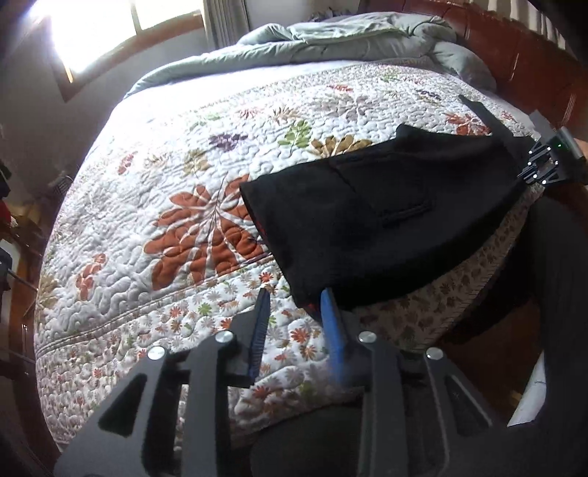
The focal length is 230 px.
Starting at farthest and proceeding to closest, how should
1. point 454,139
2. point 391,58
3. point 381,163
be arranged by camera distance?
1. point 391,58
2. point 454,139
3. point 381,163

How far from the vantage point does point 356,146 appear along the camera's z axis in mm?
334

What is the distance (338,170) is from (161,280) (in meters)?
0.230

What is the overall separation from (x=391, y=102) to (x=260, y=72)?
0.646 meters

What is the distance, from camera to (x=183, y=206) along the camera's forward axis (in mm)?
275

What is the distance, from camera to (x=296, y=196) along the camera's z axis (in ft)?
0.680

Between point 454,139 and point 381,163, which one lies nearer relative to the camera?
point 381,163

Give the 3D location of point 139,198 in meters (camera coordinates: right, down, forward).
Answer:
(-0.258, -0.071, 0.306)

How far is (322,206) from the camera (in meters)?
0.202

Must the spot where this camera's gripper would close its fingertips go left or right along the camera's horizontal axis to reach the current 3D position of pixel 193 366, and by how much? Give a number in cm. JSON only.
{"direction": "left", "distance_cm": 3.4}

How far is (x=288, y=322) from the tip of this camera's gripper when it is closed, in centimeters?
6.5

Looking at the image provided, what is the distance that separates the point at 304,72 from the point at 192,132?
553mm

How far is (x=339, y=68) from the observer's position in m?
0.675

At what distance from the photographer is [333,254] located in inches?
6.85

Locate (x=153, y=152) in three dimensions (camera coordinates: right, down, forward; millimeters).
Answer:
(-318, -198, 404)

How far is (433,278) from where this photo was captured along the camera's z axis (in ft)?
0.639

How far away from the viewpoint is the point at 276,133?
0.379 meters

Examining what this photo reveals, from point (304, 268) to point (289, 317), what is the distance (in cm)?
5.1

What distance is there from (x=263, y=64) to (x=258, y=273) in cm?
108.4

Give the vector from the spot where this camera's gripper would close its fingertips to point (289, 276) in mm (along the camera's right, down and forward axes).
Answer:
(-5, -8, 39)

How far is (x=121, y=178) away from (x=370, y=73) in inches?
33.00

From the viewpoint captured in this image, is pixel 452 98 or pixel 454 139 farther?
pixel 452 98

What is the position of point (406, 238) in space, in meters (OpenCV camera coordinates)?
(0.103, -0.003, 0.192)

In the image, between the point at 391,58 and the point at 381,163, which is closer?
the point at 381,163

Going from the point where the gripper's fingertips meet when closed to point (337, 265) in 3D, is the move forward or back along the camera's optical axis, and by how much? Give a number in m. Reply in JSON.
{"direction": "forward", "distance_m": 0.037}

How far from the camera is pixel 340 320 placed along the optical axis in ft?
0.300

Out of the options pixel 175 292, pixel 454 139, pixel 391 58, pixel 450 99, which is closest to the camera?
pixel 175 292
